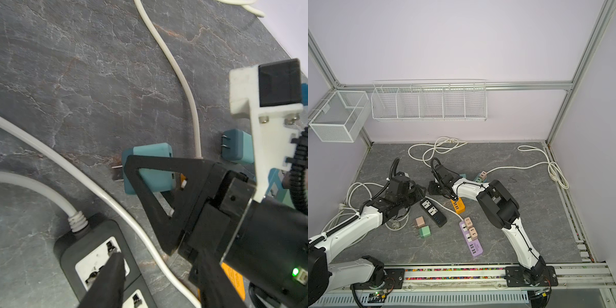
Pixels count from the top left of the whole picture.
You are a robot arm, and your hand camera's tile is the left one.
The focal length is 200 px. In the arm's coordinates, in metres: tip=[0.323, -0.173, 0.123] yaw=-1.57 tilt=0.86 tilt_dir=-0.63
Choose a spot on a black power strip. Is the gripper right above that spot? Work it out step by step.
Black power strip: at (91, 252)
Spot straight below the gripper: (99, 235)
Offset right in the image ≈ -0.005 m
Offset up in the image ≈ -0.010 m
Image right, in the arm's axes = (cos(yaw), sin(yaw)) = (cos(-1.57), sin(-1.57)) = (0.001, -1.000)
Image up, in the arm's axes = (-sin(yaw), cos(yaw)) = (1.000, 0.001)
Move = offset right × image right + offset up × image up = -0.005 × (0.001, -1.000) + (-0.010) × (1.000, 0.001) = (-0.010, 0.005) m
Target = tip + move = (0.323, -0.173) + (-0.010, 0.005) = (0.313, -0.168) m
Length of the move = √((-0.010)² + 0.005²) = 0.011 m
Lined up (within 0.02 m)? 0.011 < 0.02, so yes
